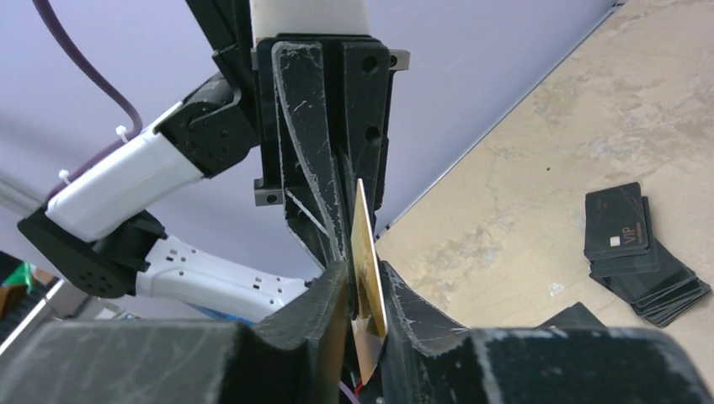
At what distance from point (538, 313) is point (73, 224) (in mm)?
497

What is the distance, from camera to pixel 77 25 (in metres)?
0.52

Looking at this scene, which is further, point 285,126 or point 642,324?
point 642,324

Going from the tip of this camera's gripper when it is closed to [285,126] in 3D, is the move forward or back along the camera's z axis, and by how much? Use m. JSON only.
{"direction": "forward", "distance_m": 0.035}

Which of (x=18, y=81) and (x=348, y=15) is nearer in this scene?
(x=348, y=15)

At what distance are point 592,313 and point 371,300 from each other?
1.131ft

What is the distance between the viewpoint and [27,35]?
1.648 feet

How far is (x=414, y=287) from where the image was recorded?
0.58 metres

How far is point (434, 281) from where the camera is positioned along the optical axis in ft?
1.83

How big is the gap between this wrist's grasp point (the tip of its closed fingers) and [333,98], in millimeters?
82

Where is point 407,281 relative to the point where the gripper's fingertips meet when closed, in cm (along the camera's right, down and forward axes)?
(7.4, 9.6, 45.1)

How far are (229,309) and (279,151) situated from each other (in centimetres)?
29.9

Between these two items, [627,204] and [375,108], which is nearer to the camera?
[375,108]

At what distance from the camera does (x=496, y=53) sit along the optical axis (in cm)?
70.0

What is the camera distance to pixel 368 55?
167mm

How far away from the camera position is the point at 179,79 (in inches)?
22.86

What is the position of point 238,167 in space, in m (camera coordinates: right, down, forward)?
(-0.232, -0.073, 0.677)

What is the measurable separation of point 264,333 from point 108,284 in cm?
41.9

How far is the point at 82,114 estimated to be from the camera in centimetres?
56.1

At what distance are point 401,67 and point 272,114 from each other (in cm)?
7.2

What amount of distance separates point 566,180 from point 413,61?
1.127ft

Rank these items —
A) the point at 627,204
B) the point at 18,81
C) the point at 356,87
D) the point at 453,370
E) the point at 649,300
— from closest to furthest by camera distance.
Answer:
1. the point at 453,370
2. the point at 356,87
3. the point at 649,300
4. the point at 627,204
5. the point at 18,81

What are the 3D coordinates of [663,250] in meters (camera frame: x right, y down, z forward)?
(0.286, 0.041, 0.344)

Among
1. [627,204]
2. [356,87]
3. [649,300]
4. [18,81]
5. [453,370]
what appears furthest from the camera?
[18,81]

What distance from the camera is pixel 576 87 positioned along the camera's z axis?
0.59 meters

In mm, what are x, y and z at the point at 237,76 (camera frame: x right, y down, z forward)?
(-88, -91, 252)

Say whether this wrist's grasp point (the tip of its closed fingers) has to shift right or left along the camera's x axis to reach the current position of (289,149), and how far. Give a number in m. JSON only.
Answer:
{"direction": "left", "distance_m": 0.037}
